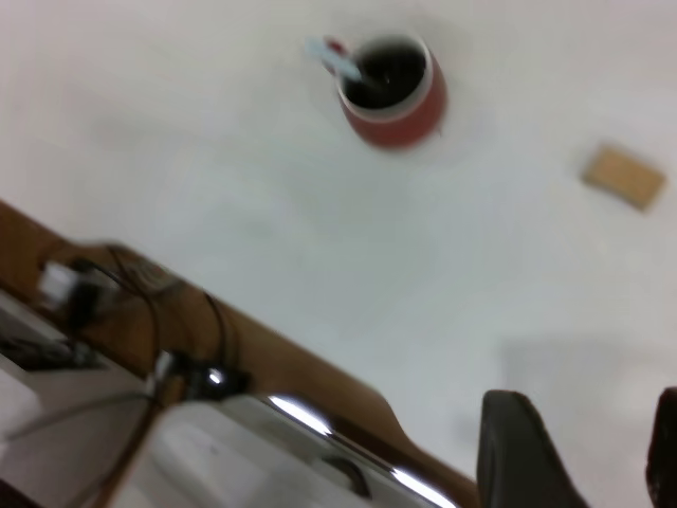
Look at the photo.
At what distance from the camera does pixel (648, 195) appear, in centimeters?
around 54.2 centimeters
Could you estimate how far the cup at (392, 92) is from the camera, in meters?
around 0.554 meters
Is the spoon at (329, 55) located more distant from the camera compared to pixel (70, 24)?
no
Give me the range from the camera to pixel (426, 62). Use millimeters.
around 533 millimeters
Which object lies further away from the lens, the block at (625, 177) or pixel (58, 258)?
pixel (58, 258)
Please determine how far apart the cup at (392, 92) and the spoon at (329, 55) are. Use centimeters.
around 6.9 centimeters
